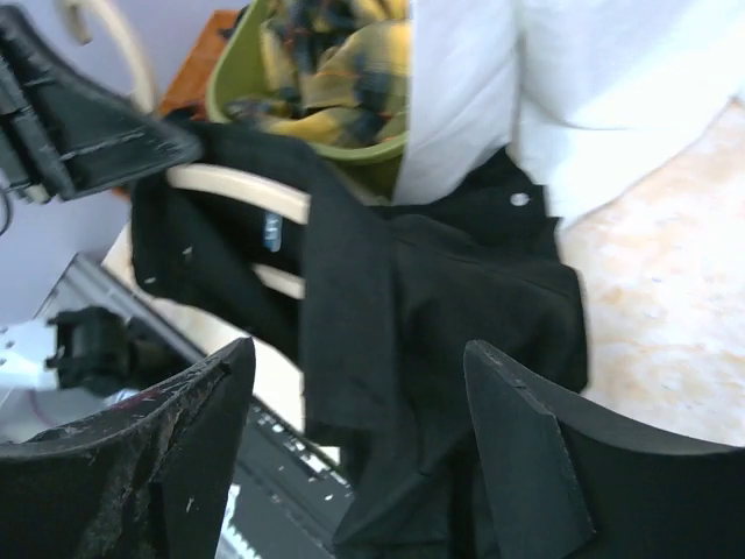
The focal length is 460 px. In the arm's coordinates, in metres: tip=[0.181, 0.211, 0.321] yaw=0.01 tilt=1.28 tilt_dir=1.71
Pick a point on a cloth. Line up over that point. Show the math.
Cloth: at (334, 55)
Spot straight below the gripper: (445, 393)
Error right in the image: about -0.094 m
Error up in the image: about 0.316 m
Image right, in the arm's axes = (cos(yaw), sin(yaw)) = (cos(0.01), sin(0.01)) = (1.000, 0.010)
Image up, in the arm's axes = (-sin(yaw), cos(yaw)) = (-0.010, 1.000)
Move = error right * image right + error up * image up = -0.094 * (1.000, 0.010) + 0.316 * (-0.010, 1.000) = (-0.097, 0.315) m
Target = tip + move = (0.181, 0.211) + (-0.097, 0.315) = (0.084, 0.526) m
Distance to move = sqrt((-0.097)^2 + 0.315^2) = 0.330 m
Already lined up (within 0.02 m)? 0.330 >= 0.02, so no
